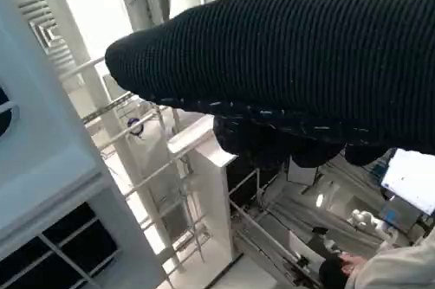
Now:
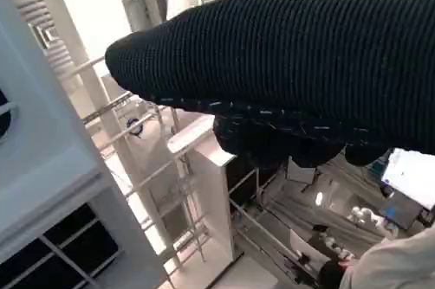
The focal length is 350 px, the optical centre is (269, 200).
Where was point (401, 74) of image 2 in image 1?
on the gripper
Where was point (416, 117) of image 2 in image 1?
on the gripper
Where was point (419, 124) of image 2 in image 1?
on the gripper
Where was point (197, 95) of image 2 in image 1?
on the gripper
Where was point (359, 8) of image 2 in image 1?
on the gripper
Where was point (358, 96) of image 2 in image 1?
on the gripper
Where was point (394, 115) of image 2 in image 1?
on the gripper
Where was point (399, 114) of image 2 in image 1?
on the gripper
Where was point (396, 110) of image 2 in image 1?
on the gripper
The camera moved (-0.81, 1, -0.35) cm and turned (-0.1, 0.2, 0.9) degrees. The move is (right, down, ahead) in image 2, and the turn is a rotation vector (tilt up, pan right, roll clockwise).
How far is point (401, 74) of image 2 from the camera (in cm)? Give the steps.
Match in image 1: it moves with the camera, so can't triangulate
Depth ≈ 5.9 cm
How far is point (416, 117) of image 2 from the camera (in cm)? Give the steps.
Match in image 1: it moves with the camera, so can't triangulate
Depth ≈ 6.0 cm
